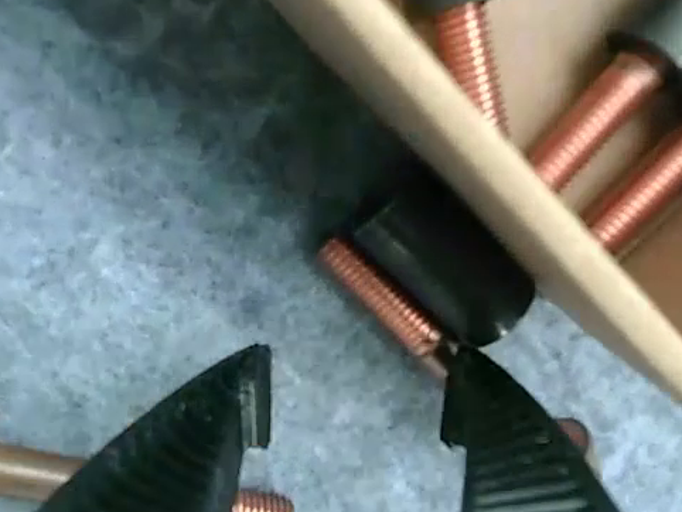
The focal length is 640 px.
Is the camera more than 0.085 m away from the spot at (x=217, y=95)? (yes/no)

Yes.

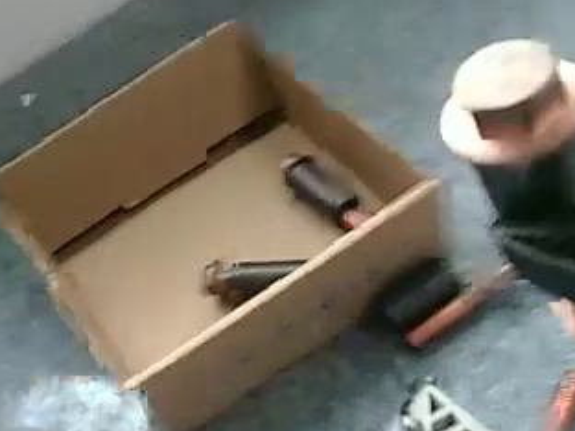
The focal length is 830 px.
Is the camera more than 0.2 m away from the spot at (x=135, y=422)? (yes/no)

No.

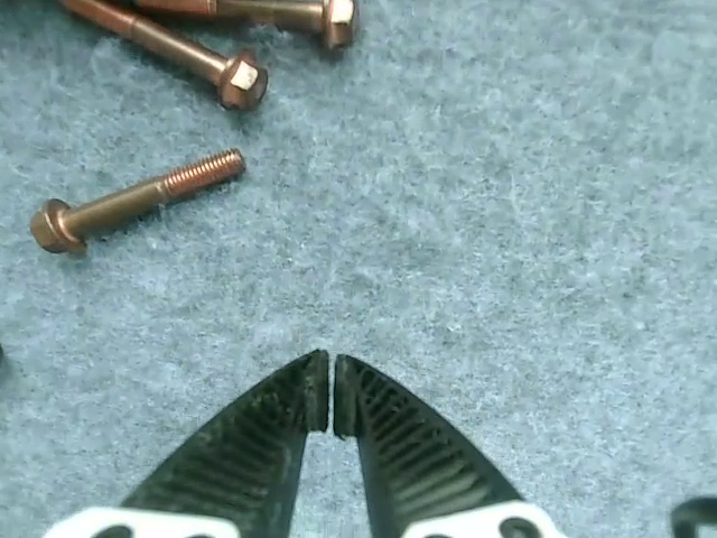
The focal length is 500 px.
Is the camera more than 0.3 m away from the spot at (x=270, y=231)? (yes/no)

No.

